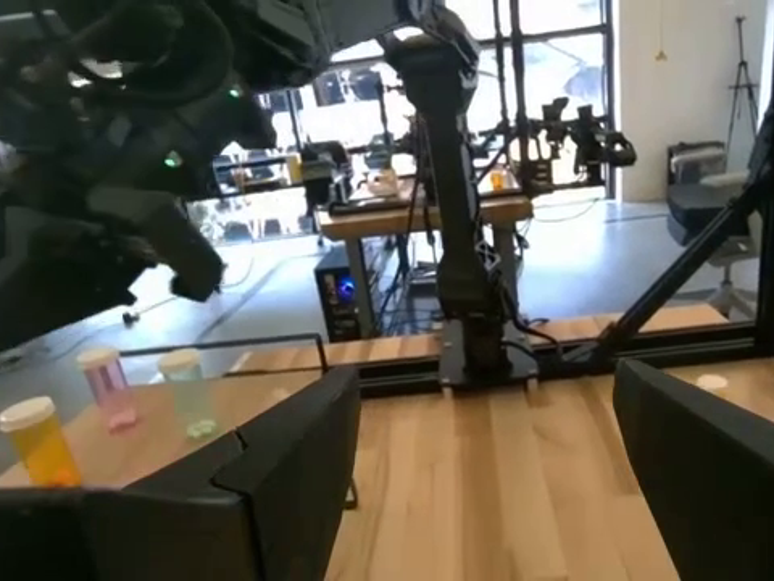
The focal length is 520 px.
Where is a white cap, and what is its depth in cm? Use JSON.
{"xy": [29, 412], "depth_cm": 30.7}
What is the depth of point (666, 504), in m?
0.086
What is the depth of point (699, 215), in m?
2.371
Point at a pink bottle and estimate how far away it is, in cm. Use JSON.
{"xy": [100, 360], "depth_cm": 37.6}
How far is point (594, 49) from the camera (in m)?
4.086
